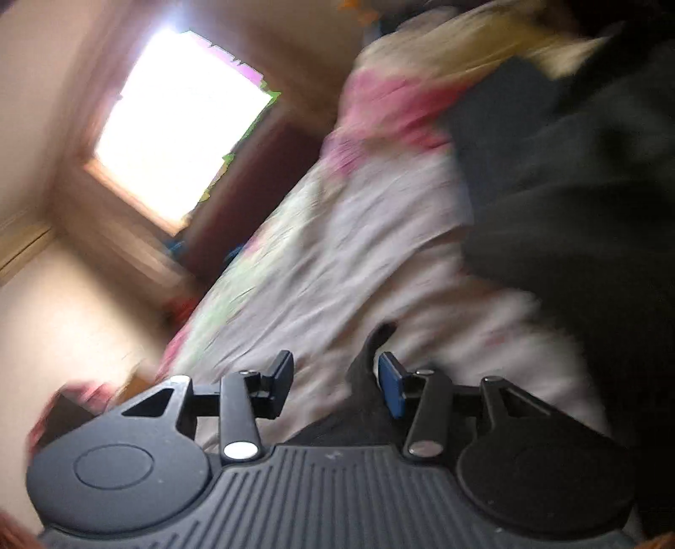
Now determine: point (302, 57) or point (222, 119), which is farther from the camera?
point (222, 119)
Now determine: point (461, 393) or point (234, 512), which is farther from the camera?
point (461, 393)
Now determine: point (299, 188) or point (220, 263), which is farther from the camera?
point (220, 263)
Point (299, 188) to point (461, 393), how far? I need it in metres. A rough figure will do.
1.1
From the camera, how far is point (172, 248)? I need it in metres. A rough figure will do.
2.5
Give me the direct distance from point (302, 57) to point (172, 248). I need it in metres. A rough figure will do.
1.9
